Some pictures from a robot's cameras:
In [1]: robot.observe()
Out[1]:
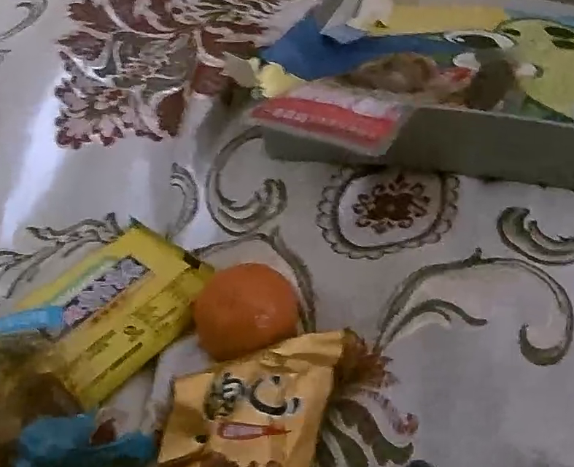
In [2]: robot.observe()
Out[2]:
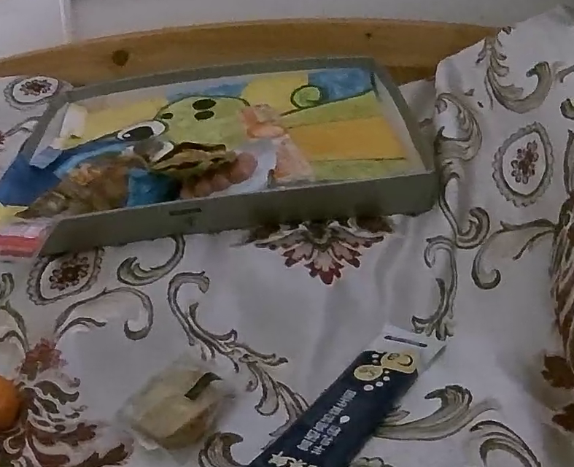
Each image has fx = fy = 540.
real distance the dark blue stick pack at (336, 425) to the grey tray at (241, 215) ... 179 mm
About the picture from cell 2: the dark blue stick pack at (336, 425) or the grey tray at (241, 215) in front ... The dark blue stick pack
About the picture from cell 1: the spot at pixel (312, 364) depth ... 161 mm
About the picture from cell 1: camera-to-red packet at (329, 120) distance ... 211 mm
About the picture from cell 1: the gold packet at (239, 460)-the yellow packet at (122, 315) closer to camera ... The gold packet
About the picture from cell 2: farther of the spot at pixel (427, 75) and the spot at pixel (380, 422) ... The spot at pixel (427, 75)
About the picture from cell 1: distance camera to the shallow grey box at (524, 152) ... 212 mm
